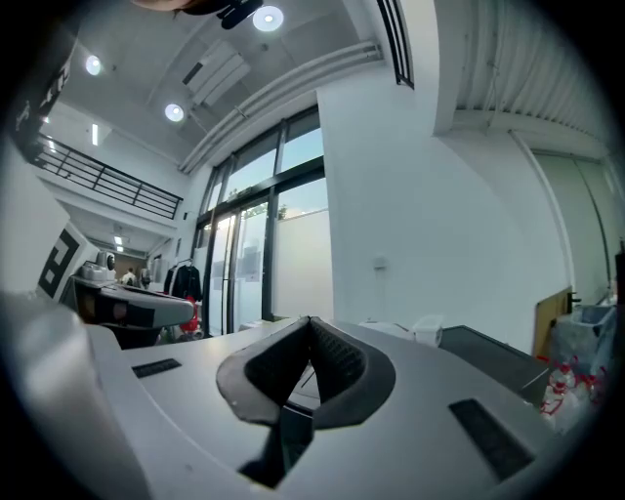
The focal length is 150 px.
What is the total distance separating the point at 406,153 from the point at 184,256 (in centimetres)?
440.5

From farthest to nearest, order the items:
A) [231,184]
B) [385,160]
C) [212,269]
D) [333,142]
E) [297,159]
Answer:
[231,184], [212,269], [297,159], [333,142], [385,160]

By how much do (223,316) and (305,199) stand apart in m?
2.184

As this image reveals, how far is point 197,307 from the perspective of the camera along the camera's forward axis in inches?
88.29

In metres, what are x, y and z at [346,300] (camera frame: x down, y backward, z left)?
(0.413, -1.077, -0.266)

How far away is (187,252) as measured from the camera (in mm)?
2936

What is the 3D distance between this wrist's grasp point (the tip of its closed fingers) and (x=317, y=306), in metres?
1.493

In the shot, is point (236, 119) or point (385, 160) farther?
point (236, 119)

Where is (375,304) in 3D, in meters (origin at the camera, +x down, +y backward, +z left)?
(0.419, -0.980, -0.463)

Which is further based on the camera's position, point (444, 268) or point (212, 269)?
point (212, 269)

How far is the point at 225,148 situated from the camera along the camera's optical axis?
3.103m

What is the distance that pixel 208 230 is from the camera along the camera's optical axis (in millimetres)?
2873

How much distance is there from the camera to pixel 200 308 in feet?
7.476

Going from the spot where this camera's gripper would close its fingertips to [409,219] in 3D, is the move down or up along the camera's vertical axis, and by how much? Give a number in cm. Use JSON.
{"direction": "up", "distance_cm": 25.9}

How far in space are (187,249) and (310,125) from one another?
3776mm

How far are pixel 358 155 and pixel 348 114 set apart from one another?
2.624 ft

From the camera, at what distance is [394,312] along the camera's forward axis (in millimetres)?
911

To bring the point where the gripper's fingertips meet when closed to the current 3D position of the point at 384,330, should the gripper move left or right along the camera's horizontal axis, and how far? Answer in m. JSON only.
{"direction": "right", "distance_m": 0.247}

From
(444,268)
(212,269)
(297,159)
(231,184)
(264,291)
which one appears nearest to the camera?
(444,268)

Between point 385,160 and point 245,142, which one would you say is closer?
point 385,160

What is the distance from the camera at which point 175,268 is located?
87.55 inches

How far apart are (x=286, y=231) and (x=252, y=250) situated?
2.042ft

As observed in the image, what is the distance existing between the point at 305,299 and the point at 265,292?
55.3cm

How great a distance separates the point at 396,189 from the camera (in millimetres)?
1075

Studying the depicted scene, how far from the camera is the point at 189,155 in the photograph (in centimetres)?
321.6

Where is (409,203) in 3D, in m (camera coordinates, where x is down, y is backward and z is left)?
(-0.335, -1.010, -0.769)

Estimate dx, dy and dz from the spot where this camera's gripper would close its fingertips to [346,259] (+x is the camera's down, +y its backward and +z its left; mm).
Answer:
(50, -1045, -283)
